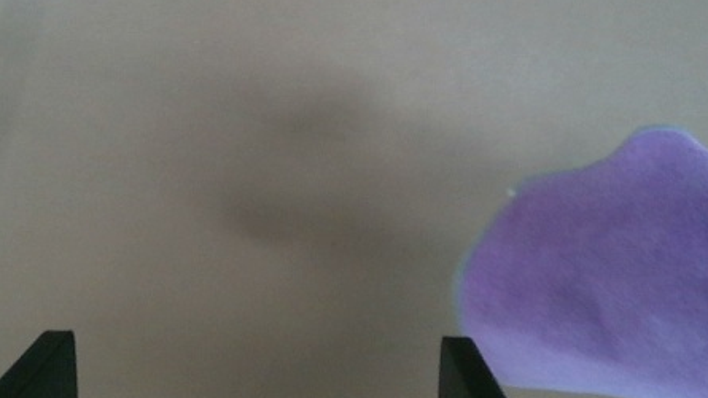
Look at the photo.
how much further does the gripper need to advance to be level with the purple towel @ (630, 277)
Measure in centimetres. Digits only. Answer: 9.6
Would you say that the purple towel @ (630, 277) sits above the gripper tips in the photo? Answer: yes
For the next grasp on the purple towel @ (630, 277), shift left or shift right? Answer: right
